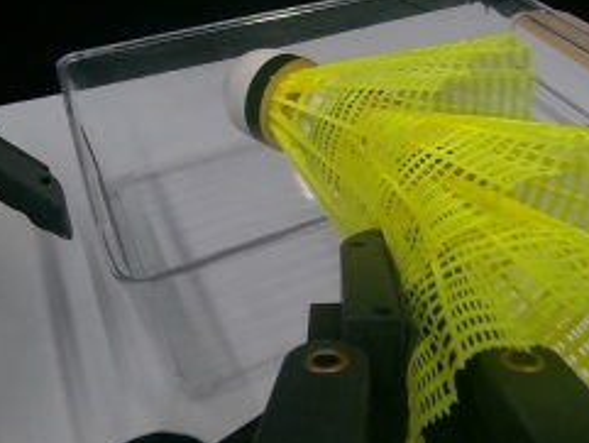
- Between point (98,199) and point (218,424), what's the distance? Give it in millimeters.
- Around 98 millimeters.
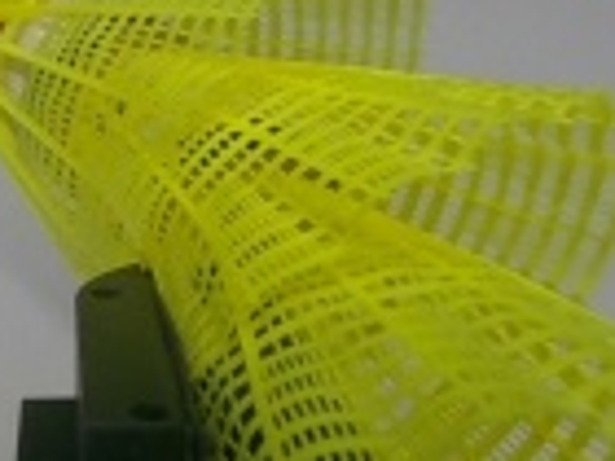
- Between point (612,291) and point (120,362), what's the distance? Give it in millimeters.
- Around 205 millimeters.
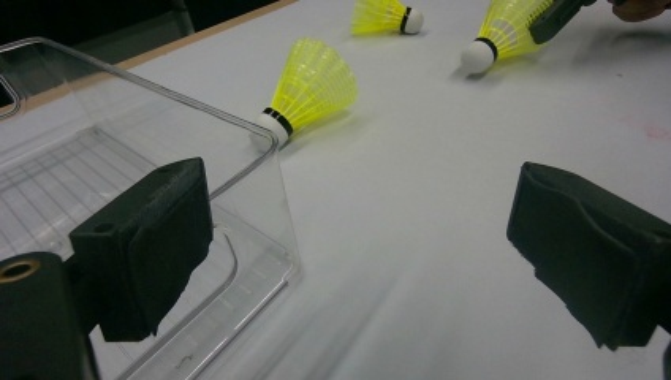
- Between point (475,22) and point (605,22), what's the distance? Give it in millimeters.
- Around 145 millimeters.
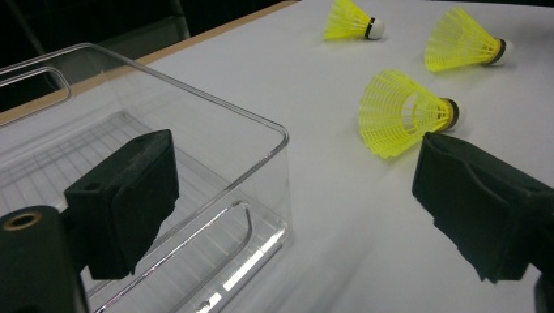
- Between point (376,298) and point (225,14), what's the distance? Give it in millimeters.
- Around 1948 millimeters.
